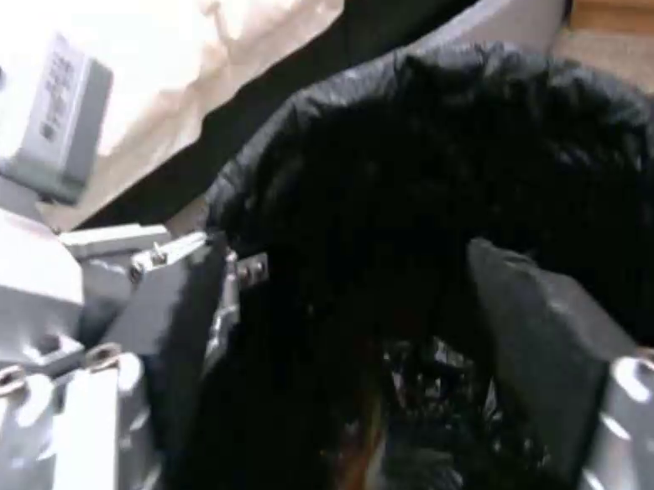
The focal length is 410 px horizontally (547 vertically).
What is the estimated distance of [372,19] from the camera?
2.514ft

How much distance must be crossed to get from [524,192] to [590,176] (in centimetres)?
3.4

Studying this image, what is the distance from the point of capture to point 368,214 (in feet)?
0.820

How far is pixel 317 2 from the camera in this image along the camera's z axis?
64.3cm

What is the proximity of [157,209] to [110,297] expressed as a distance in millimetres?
495

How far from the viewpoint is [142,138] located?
523 mm

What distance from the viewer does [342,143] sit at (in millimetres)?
220

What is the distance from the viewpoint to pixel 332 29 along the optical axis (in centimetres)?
72.0

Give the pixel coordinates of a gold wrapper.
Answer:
(356, 454)

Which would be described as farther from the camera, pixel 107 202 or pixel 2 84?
pixel 107 202

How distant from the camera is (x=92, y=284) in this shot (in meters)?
0.143

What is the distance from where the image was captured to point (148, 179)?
578 mm

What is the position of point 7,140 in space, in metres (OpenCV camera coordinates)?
(-0.095, -0.023, 0.118)

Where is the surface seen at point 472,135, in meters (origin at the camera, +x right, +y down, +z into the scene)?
(0.079, -0.044, 0.225)

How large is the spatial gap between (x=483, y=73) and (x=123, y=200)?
509 millimetres

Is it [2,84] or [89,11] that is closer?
[2,84]

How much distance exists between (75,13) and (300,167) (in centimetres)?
37.3

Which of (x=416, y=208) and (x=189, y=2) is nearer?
(x=416, y=208)
